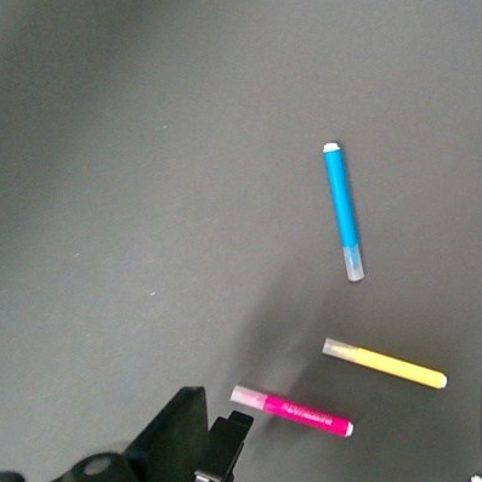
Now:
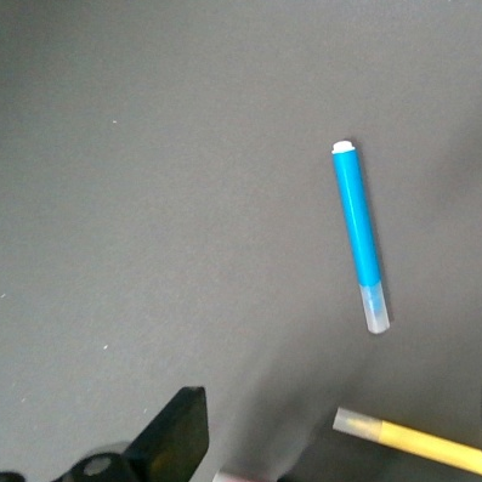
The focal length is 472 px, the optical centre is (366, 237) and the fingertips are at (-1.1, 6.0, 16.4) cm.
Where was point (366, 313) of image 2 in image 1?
[347, 266]
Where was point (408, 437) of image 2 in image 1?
[380, 360]
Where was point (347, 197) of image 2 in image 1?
[334, 183]
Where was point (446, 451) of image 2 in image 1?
[411, 371]
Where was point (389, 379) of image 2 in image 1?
[364, 314]
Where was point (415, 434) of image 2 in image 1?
[387, 358]
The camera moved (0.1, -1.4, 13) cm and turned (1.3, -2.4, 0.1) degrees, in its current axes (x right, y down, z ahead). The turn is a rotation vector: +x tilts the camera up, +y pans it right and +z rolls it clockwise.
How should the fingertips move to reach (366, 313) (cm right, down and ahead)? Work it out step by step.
In image 1: (347, 266)
Lens distortion: small
With the camera's turn undone = (347, 266) rotated by (-1.3, 2.4, -0.1) degrees = (367, 277)
Shift in y = 277 − 313 = -36 px
Pixels from centre = 277 − 237 = 40 px
Depth = (focal length × move down − pixels from centre × move ahead) ÷ shift = (472 × (-1.4) − 40 × 13) ÷ (-36) = (-660.8 − 520) ÷ (-36) = -1180.8 ÷ (-36) = 32.8 cm
Right of the camera = (x − centre x) × depth ÷ focal length = (366 − 366) × 32.8 ÷ 472 = 0.0 cm
Down from the camera = (y − centre y) × depth ÷ focal length = (313 − 237) × 32.8 ÷ 472 = 5.3 cm
From the fingertips = (right, down, depth) − fingertips = (0.0, 5.3, 32.8) − (-1.1, 6.0, 16.4) = (1.1, -0.7, 16.4) cm
Is that point where the fingertips would close? no
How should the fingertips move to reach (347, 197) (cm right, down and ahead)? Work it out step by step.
In image 1: (334, 183)
Lens distortion: small
With the camera's turn undone = (334, 183) rotated by (-1.3, 2.4, -0.1) degrees = (354, 194)
Shift in x = 354 − 347 = 7 px, too small to triangulate
Depth ≈ 31.1 cm
Right of the camera = (x − centre x) × depth ÷ focal length = (347 − 366) × 31.1 ÷ 472 = -1.3 cm
Down from the camera = (y − centre y) × depth ÷ focal length = (197 − 237) × 31.1 ÷ 472 = -2.6 cm
From the fingertips = (right, down, depth) − fingertips = (-1.3, -2.6, 31.1) − (-1.1, 6.0, 16.4) = (-0.2, -8.6, 14.7) cm
Is that point where the fingertips would close? no
